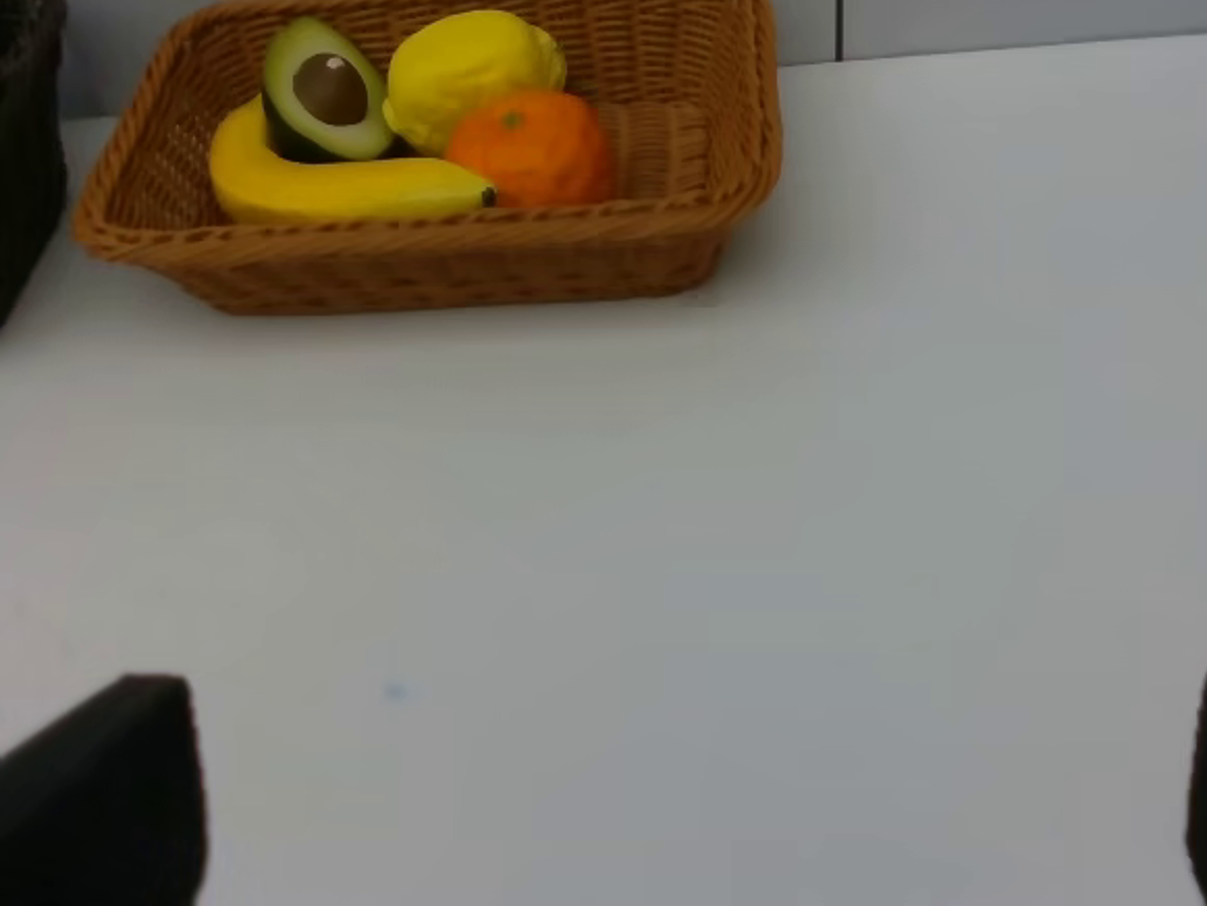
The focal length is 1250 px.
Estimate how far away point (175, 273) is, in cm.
53.0
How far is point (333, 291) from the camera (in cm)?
55.3
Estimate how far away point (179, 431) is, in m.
0.539
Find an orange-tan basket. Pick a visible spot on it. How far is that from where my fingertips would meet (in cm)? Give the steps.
Where the fingertips would meet: pixel (711, 735), depth ≈ 12.0 cm
Orange-tan basket: pixel (437, 264), depth ≈ 52.8 cm
Ahead = object depth − fingertip depth = 52.8 − 12.0 = 40.8 cm
Right of the fingertips ≈ -10.0 cm
Down from the fingertips ≈ -9.3 cm
Straight-line distance = √(ahead² + right² + down²) = √(40.8² + (-10.0)² + (-9.3)²) = 43.0 cm
